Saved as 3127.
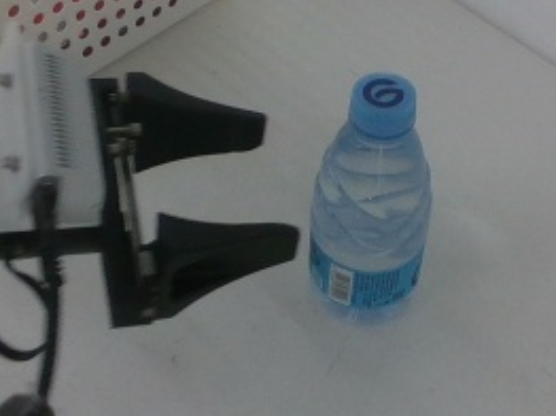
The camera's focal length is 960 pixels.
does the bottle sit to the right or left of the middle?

right

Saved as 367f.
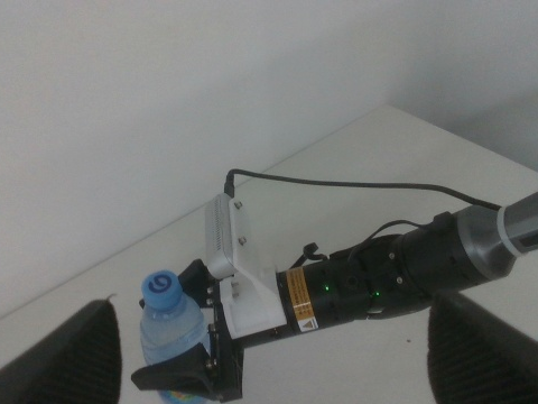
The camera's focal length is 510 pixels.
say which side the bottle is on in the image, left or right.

left

